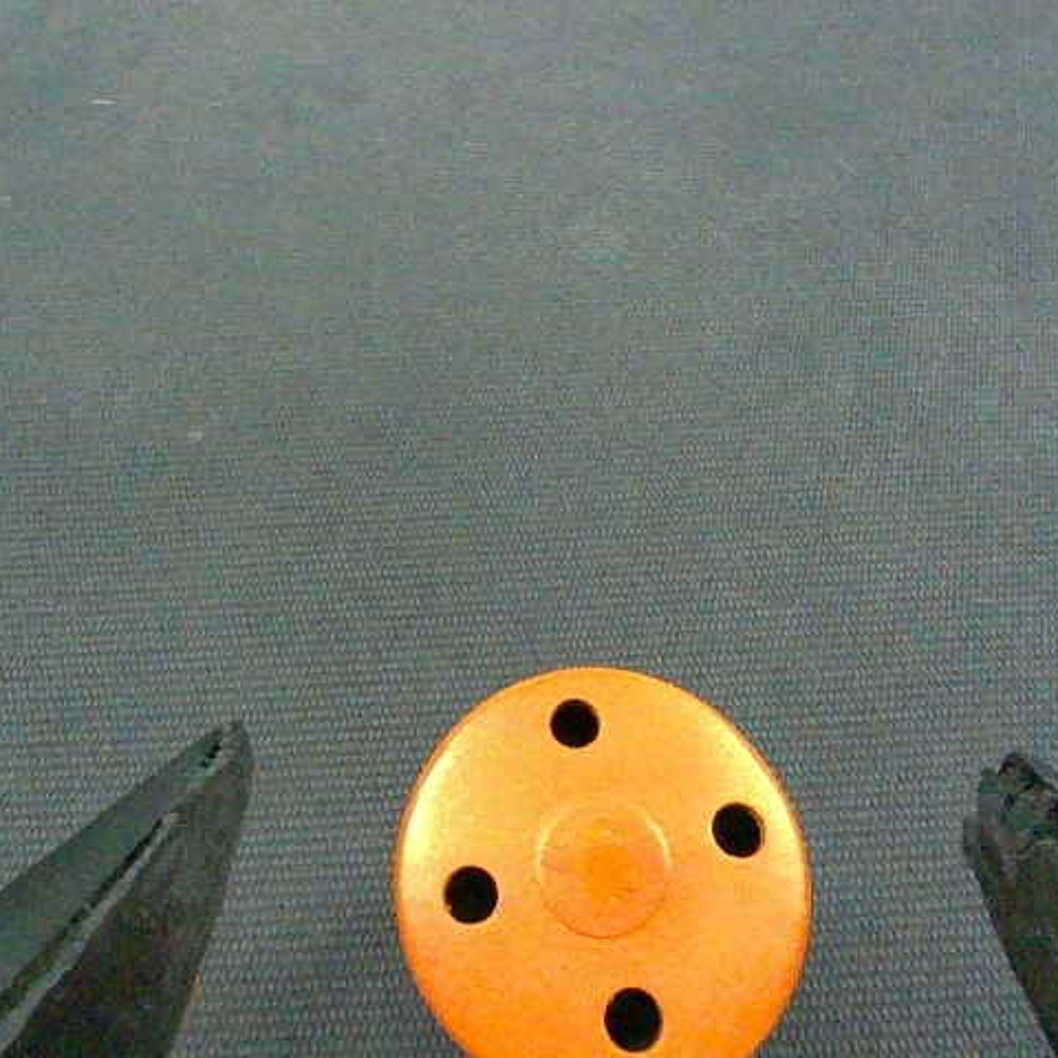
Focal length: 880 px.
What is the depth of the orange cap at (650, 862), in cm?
9.1
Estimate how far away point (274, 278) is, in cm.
23.5
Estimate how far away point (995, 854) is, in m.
0.098
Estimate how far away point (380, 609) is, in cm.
18.5
